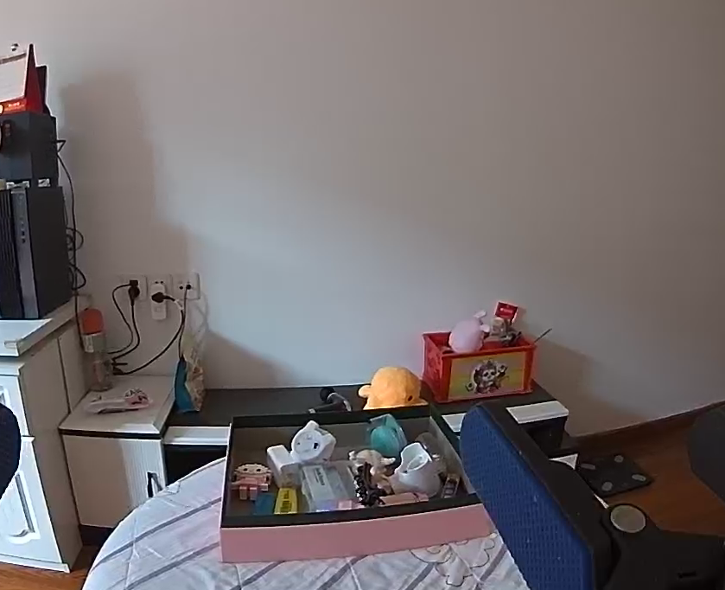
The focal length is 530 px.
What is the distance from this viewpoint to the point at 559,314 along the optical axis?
6.117ft

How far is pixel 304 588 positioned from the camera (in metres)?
0.44

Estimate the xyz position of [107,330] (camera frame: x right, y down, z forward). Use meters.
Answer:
(-0.815, 0.124, 1.579)

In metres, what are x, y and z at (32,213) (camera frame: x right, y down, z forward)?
(-0.873, -0.212, 1.212)

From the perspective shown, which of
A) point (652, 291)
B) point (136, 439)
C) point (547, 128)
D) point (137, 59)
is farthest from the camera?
point (652, 291)

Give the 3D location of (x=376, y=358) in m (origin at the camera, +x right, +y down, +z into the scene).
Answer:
(0.049, 0.210, 1.767)

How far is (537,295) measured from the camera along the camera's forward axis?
6.018 ft

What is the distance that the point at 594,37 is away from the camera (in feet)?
5.67

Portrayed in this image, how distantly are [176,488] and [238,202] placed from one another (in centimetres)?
114.9

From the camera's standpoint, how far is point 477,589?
44.1 cm

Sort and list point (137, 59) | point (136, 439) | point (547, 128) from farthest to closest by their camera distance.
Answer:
1. point (547, 128)
2. point (137, 59)
3. point (136, 439)

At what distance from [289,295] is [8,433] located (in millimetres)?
1599

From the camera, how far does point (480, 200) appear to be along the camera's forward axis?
1.74 meters

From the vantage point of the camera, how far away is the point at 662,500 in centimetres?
159.5

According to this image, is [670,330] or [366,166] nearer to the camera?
[366,166]

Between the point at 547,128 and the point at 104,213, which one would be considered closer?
the point at 104,213

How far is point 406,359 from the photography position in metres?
1.78

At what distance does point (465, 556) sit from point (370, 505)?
0.377 ft

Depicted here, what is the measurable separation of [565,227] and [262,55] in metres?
1.19

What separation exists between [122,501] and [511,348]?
124.2 cm

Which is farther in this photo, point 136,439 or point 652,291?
point 652,291

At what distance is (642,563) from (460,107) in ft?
5.78

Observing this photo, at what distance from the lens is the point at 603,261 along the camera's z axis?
1.86 metres
